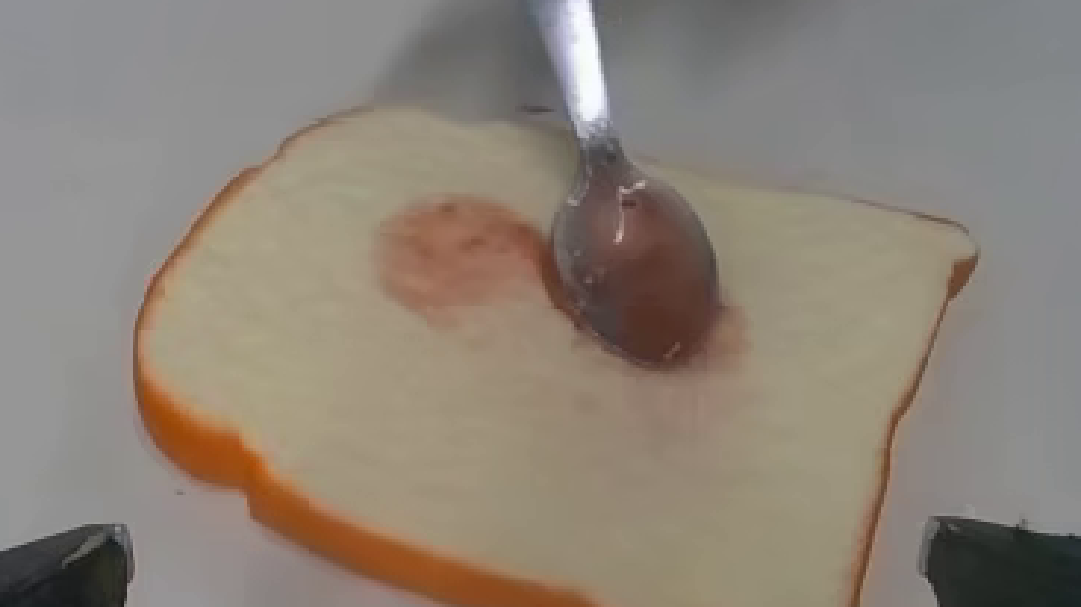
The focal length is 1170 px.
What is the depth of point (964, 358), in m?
0.213
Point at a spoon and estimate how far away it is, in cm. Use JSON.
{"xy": [631, 257], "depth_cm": 19.9}
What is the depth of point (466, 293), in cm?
21.7
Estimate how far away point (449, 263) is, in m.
0.222
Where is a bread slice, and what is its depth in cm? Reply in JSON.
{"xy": [357, 360], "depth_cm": 20.8}
